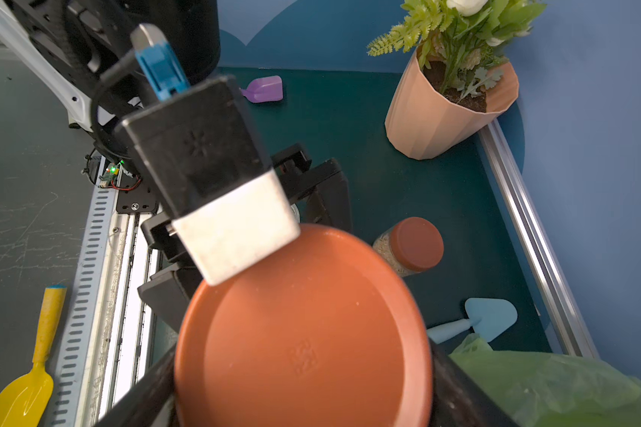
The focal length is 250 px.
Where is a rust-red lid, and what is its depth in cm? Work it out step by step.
Position in the image: (305, 371)
Opposite edges: (179, 338), (426, 338)
Size in pixels = 426 - 179 = 247 px
True size ~ 7.3 cm
Distance = focal length * true size / size in pixels = 250 * 7.3 / 247 = 7.4 cm
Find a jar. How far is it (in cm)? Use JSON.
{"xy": [411, 247], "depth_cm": 40.9}
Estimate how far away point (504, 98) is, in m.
0.47
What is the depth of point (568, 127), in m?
0.45
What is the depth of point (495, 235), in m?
0.56
